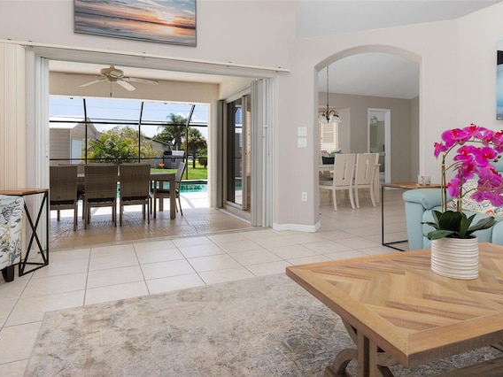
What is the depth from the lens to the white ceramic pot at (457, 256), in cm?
146.1
